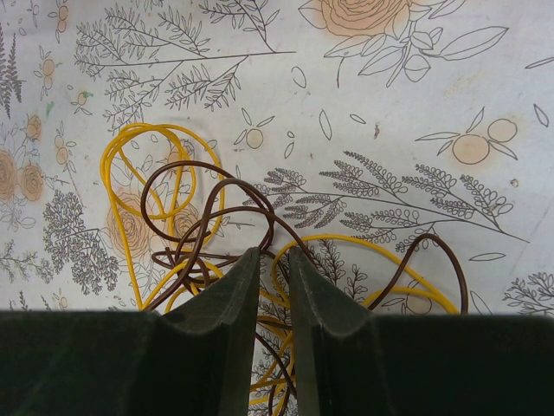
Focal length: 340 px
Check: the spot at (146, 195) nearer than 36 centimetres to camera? yep
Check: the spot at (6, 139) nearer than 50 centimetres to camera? yep
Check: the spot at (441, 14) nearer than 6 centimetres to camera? nope
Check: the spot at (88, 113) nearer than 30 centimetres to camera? yep
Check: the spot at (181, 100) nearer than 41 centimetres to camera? yep
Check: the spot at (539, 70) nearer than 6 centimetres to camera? nope
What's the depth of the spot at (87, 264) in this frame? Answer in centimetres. 22.2 centimetres
